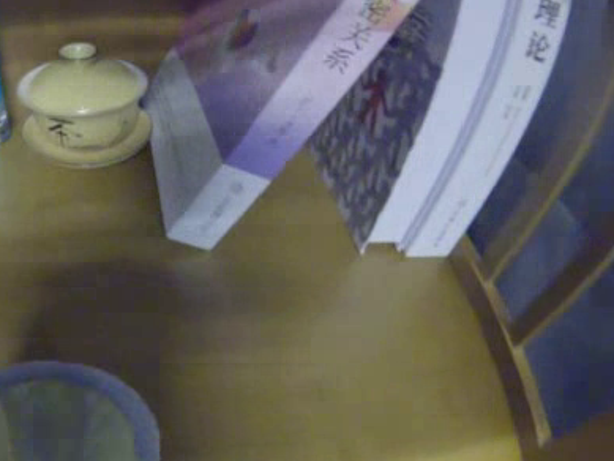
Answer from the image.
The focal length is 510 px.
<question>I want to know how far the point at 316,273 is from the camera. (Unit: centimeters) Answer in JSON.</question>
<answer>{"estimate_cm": 29.5}</answer>
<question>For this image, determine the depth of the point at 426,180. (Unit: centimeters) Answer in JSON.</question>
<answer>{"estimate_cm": 27.6}</answer>
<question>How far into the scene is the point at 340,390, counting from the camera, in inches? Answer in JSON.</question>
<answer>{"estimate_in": 9.6}</answer>
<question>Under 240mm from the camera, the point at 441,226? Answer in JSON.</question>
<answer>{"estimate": false}</answer>
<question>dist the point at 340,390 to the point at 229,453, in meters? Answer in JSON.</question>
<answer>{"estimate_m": 0.067}</answer>
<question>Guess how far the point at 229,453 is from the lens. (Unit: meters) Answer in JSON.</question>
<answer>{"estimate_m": 0.205}</answer>
